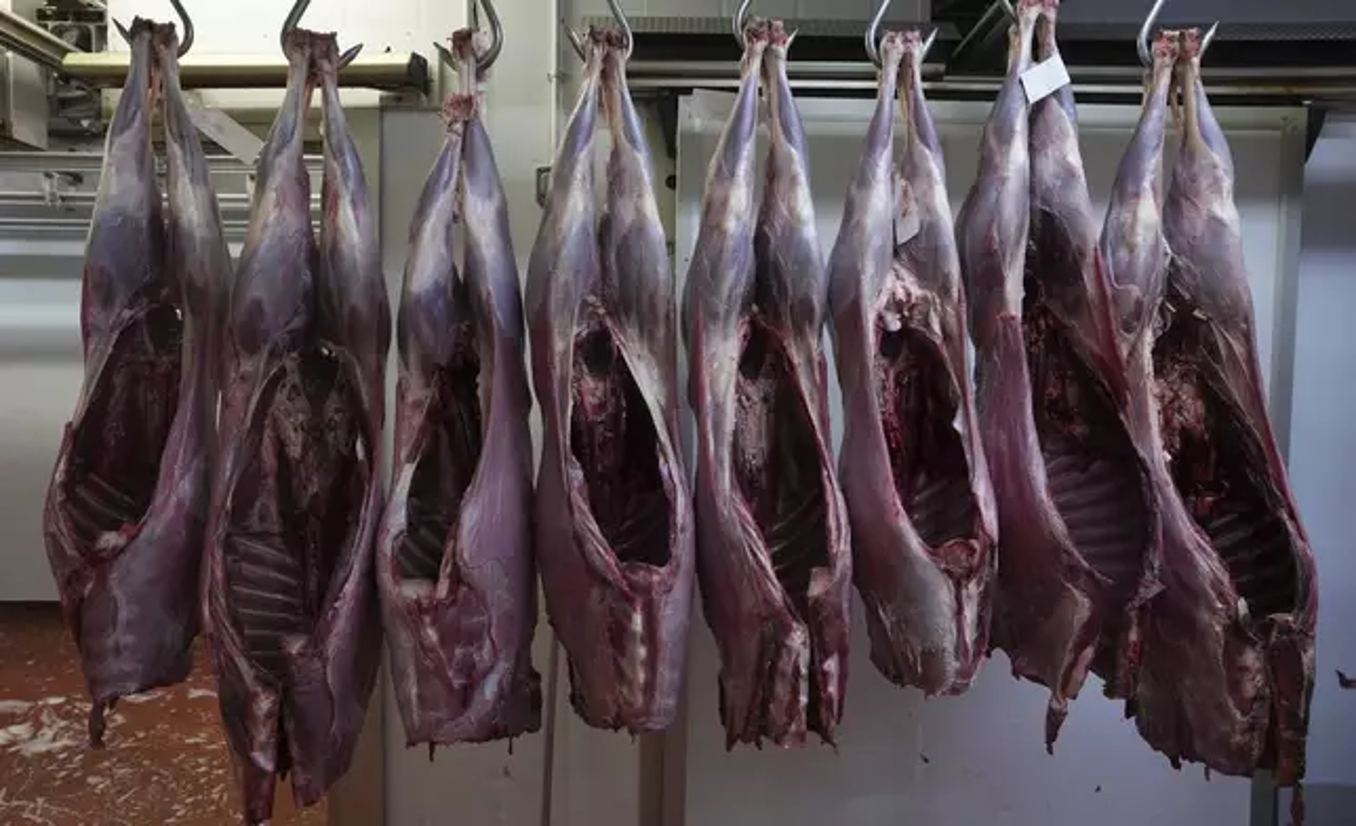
### In the real world, how long is the venison carcass at (x=1220, y=492)?
Looks like 1.20 m.

### What's the camera's distance to the venison carcass at (x=1220, y=492)?
Approximately 2.31 m.

